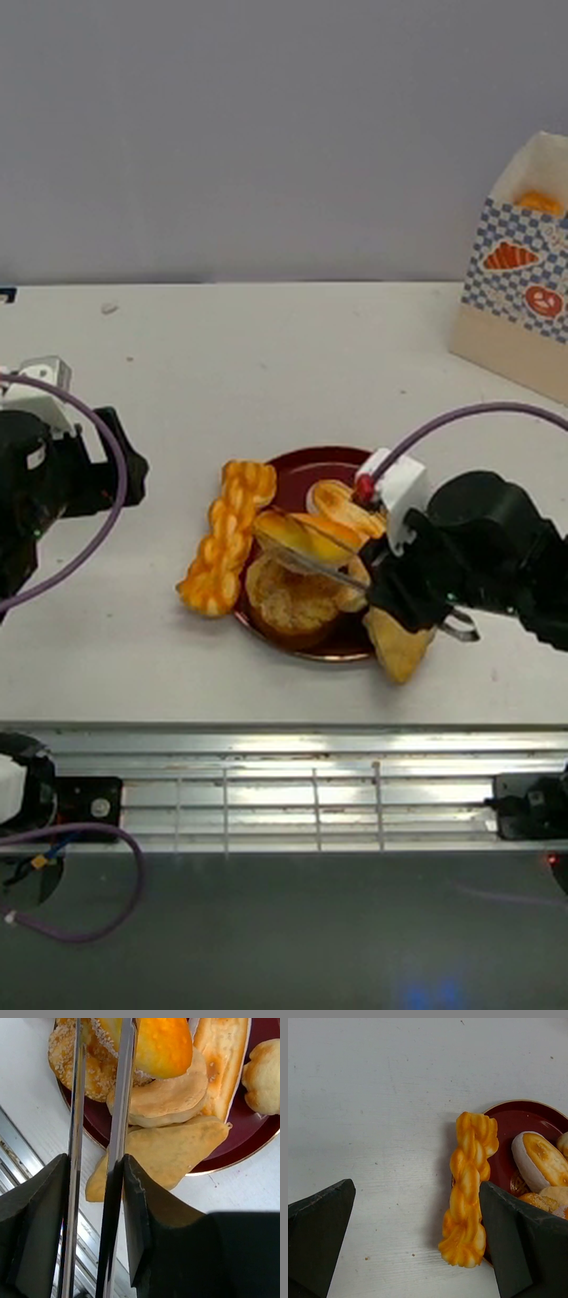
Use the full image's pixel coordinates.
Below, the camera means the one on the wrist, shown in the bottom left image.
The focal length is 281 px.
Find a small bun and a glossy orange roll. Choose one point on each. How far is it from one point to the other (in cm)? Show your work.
Small bun: at (271, 1073), depth ≈ 27.8 cm
Glossy orange roll: at (160, 1023), depth ≈ 18.7 cm
Gap in the image plane ≈ 12.9 cm
Depth gap = 27.8 - 18.7 = 9.1 cm
Straight-line distance = √(gap in the image plane² + depth gap²) = √(12.9² + 9.1²) = 15.8 cm
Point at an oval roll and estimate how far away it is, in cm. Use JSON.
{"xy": [225, 1034], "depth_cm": 30.1}
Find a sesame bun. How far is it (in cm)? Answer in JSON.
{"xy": [66, 1055], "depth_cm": 26.5}
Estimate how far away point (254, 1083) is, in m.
0.292
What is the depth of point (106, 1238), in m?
0.132
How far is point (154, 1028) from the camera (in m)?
0.186
